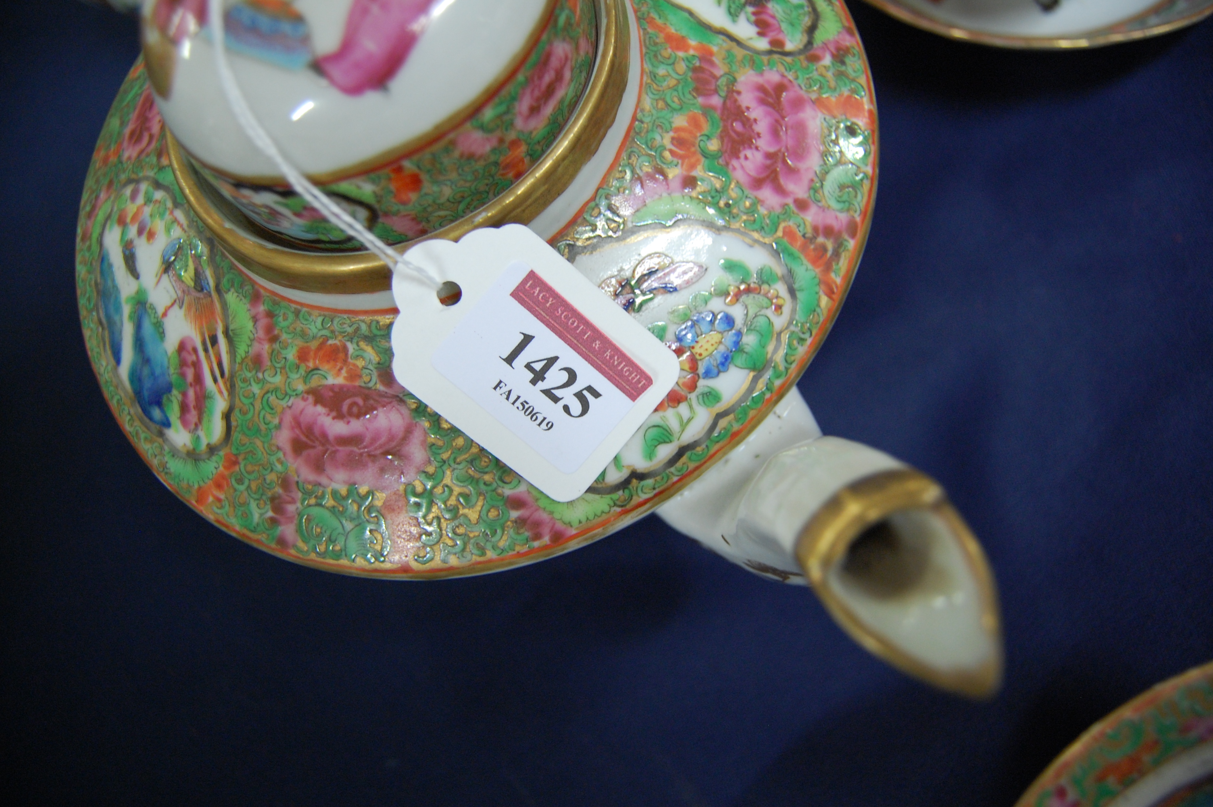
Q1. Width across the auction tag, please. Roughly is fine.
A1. The auction tag measures 35 millimeters across.

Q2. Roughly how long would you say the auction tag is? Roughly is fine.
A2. Judging from the image, the auction tag is about 51 millimeters long.

